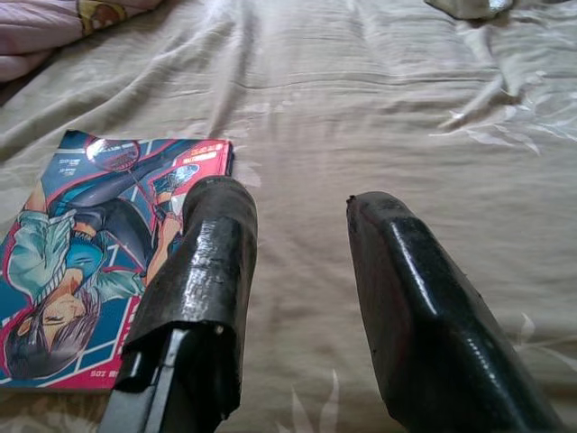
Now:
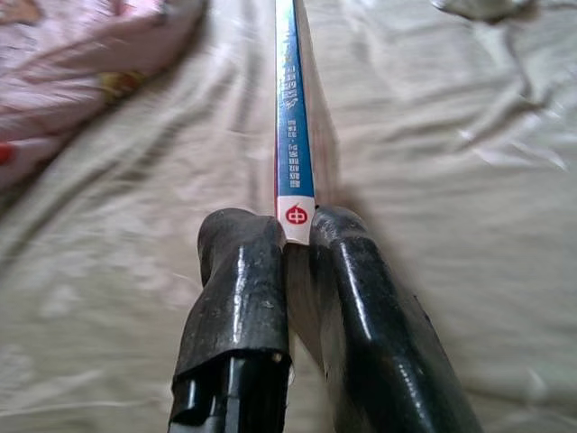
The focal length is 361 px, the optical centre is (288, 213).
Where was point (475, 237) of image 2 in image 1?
[469, 202]
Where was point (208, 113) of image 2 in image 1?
[203, 60]
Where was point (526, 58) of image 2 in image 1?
[502, 58]
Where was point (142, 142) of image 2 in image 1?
[129, 79]
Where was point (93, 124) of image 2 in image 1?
[66, 53]
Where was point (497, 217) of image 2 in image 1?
[486, 187]
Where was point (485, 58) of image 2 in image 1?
[468, 52]
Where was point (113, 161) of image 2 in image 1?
[94, 94]
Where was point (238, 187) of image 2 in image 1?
[238, 137]
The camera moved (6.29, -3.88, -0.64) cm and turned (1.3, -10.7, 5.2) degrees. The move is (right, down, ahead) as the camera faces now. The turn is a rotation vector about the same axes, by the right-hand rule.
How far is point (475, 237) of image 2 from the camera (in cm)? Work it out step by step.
Same point in image 1: (469, 202)
Lens distortion: small
Corrected for the turn = (469, 202) rotated by (-1.3, 10.7, -5.2) degrees = (561, 188)
Shift in x = 561 - 475 = 86 px
Pixels from centre = 561 - 288 = 273 px
Depth = (focal length × move right - pixels from centre × move ahead) / shift = (361 × 6.29 - 273 × (-0.64)) / 86 = (2270.69 - (-174.72)) / 86 = 2445.41 / 86 = 28.4 cm
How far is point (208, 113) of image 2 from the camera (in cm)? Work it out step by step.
Same point in image 1: (203, 60)
Lens distortion: small
Corrected for the turn = (203, 60) rotated by (-1.3, 10.7, -5.2) degrees = (260, 79)
Shift in x = 260 - 208 = 52 px
Pixels from centre = 260 - 288 = -28 px
Depth = (focal length × move right - pixels from centre × move ahead) / shift = (361 × 6.29 - (-28) × (-0.64)) / 52 = (2270.69 - 17.92) / 52 = 2252.77 / 52 = 43.3 cm
